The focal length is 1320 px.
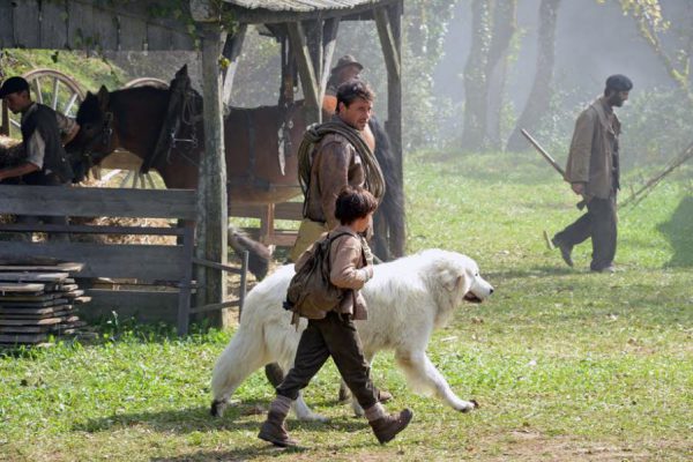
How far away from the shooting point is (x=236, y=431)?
8008mm

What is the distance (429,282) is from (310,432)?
1.30 meters

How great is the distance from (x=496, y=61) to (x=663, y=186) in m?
21.4

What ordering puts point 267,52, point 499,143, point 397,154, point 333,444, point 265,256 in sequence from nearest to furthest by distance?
point 333,444 < point 265,256 < point 397,154 < point 267,52 < point 499,143

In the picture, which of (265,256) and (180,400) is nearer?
(180,400)

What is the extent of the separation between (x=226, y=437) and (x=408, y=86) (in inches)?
1496

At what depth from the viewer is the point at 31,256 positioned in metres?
11.9

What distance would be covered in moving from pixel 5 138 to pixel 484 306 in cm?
531

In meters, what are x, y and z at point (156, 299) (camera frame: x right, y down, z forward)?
(-1.74, 0.63, 12.09)

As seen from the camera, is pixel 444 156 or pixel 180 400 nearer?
pixel 180 400

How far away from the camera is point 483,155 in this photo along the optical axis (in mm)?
40156

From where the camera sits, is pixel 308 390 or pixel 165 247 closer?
pixel 308 390

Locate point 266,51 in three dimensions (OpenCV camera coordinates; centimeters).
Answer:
(-235, -526, 3862)

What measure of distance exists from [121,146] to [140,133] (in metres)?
0.25

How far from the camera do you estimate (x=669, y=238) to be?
20984 mm

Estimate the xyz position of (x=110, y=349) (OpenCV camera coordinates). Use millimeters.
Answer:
(-1927, 966, 10750)

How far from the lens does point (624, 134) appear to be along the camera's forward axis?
122 feet

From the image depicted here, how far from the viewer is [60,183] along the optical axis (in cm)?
1285

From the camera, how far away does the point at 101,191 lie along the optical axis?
12.0 m

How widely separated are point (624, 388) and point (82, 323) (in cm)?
487

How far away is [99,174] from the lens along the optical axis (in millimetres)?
14812

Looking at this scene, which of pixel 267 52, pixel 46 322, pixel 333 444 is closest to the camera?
pixel 333 444

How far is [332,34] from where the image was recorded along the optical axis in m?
14.6
